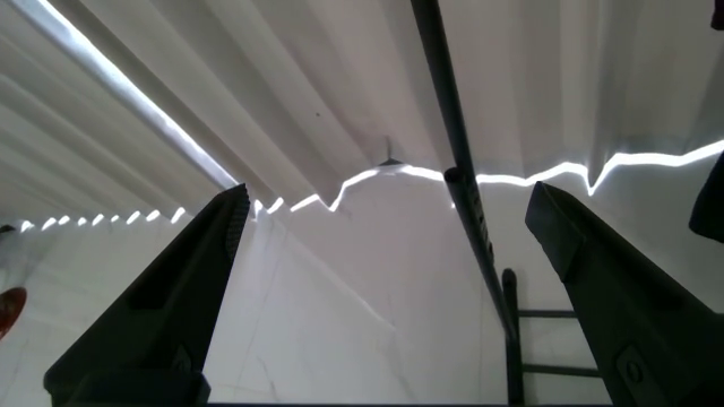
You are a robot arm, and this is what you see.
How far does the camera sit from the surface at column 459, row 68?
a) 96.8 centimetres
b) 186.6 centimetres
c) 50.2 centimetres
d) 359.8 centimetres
a) 96.8 centimetres
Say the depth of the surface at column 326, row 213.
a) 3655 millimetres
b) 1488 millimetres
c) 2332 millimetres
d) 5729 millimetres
b) 1488 millimetres
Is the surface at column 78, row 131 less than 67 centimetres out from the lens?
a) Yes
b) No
b) No
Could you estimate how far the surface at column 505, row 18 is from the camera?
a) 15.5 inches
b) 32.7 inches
b) 32.7 inches
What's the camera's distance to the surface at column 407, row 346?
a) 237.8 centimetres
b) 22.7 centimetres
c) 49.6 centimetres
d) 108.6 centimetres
d) 108.6 centimetres
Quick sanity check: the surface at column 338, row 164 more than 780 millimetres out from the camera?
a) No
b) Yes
b) Yes
